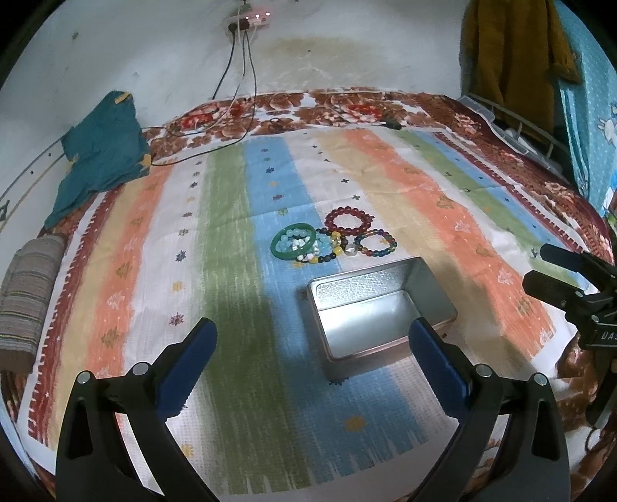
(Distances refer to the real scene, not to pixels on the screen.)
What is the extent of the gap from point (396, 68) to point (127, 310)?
134.2 cm

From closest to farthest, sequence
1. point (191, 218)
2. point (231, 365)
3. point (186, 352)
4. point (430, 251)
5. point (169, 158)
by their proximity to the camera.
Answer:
1. point (186, 352)
2. point (231, 365)
3. point (430, 251)
4. point (191, 218)
5. point (169, 158)

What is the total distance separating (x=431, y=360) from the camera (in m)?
0.082

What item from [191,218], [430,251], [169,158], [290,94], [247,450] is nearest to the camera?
[247,450]

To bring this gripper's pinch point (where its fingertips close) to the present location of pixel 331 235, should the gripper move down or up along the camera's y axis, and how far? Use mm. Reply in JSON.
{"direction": "up", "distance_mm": 66}

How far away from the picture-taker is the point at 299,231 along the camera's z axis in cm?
38.6

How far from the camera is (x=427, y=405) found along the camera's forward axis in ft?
0.642

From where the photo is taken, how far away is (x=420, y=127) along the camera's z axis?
80.9 centimetres

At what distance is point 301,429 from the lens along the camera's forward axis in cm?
19.2

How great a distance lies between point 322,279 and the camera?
0.247 m

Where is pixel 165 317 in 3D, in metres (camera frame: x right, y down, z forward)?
(-0.205, 0.088, 0.276)

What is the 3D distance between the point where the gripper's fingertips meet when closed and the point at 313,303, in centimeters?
10.0

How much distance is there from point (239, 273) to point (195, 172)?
1.264 feet

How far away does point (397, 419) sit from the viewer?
0.191m

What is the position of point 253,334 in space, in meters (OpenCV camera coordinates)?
(-0.071, 0.096, 0.267)

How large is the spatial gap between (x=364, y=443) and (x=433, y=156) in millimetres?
739

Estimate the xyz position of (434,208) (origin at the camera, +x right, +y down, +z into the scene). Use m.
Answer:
(0.250, -0.096, 0.437)

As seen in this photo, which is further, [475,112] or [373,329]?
[475,112]

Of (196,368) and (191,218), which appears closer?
(196,368)

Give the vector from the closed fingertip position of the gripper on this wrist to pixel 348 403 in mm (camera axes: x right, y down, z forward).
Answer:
(37, 120, 81)

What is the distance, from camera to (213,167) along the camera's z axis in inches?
21.97

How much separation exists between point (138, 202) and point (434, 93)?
1435 mm

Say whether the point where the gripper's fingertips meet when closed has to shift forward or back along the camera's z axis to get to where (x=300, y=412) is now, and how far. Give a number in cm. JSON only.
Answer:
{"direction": "forward", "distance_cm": 7.5}

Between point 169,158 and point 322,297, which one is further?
point 169,158

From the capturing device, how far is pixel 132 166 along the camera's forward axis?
0.579 m

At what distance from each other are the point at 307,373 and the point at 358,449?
0.103 metres

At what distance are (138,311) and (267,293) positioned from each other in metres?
0.208
